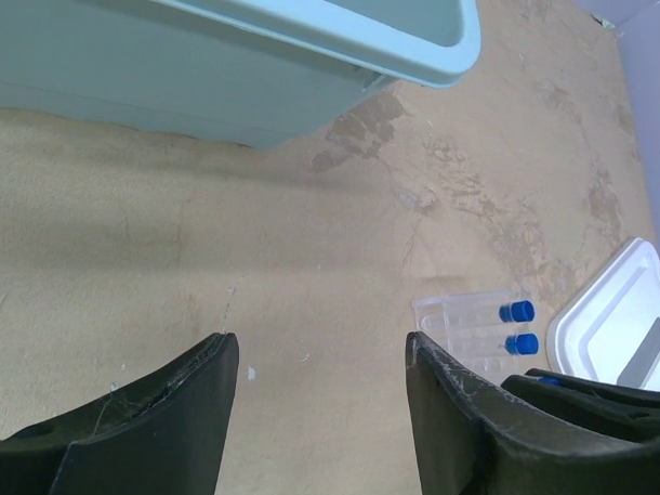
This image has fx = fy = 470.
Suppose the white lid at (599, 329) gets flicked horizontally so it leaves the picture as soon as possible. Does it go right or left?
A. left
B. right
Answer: B.
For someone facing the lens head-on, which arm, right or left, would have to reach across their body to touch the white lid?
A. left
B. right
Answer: B.
